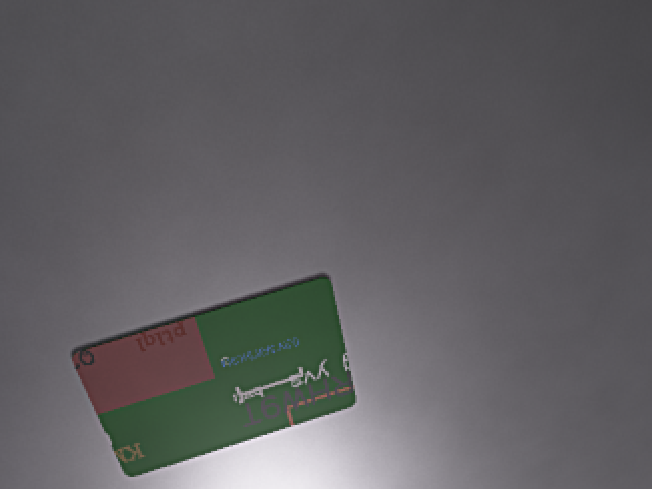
Relative to the camera, the card located at [219, 375] sits at a depth of 19.0 centimeters.
Relative to the camera, the spot at [586, 35] sits at a depth of 18.5 centimeters.
Relative to the camera, the spot at [193, 423] sits at a depth of 19.3 centimeters.
